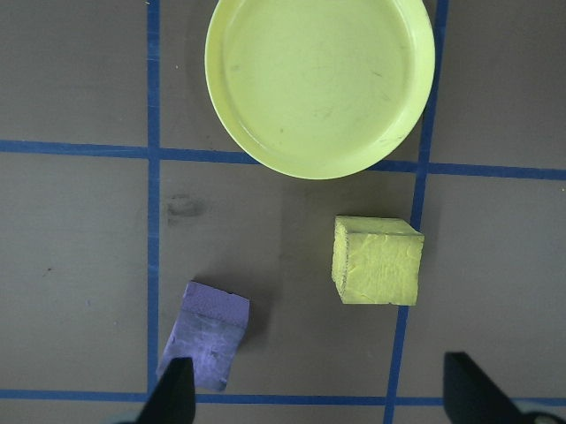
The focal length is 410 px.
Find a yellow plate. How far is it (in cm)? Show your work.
Pixel: (320, 83)
Edge pixels: (208, 90), (430, 90)
Size in the image = 430 - 208 = 222 px
True size ≈ 18.1 cm
Depth = focal length * true size / size in the image = 410 * 18.1 / 222 = 33.4 cm
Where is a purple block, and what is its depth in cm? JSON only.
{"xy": [206, 336], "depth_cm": 32.8}
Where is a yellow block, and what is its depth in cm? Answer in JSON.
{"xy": [378, 261], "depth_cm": 32.4}
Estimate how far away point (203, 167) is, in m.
0.358
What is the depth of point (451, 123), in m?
0.363
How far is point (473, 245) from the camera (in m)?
0.388
